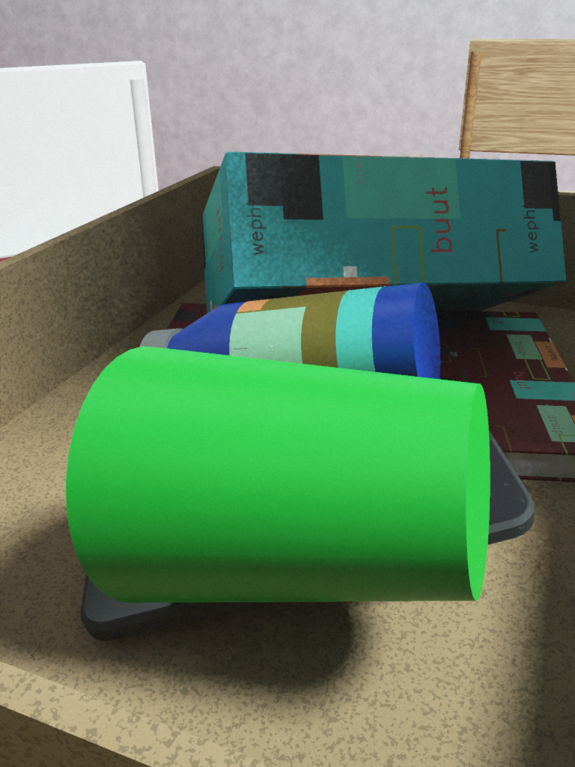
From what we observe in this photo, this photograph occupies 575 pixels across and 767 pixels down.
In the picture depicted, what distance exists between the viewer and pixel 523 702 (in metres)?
0.196

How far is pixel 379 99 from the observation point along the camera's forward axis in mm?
3336

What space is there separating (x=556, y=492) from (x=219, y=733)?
0.542 feet

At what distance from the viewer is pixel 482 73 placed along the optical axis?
6.121ft

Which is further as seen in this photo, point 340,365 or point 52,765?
point 340,365

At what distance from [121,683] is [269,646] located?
0.045 metres

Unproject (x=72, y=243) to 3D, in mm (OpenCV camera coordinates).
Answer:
(-111, -72, 351)

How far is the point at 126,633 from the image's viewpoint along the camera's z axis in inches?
8.38

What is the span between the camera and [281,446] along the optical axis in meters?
0.159

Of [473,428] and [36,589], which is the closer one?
[473,428]

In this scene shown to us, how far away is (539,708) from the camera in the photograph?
19.4 cm

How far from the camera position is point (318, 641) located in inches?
8.48

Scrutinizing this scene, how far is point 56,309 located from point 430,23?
3.298 metres

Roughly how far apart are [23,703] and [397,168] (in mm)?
276

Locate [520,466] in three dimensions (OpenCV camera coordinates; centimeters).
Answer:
(9.7, 3.4, 28.5)

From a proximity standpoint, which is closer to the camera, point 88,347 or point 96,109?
point 88,347

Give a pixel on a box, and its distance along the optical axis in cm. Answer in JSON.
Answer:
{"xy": [381, 228], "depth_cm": 31.8}

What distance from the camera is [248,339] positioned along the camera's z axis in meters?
0.263
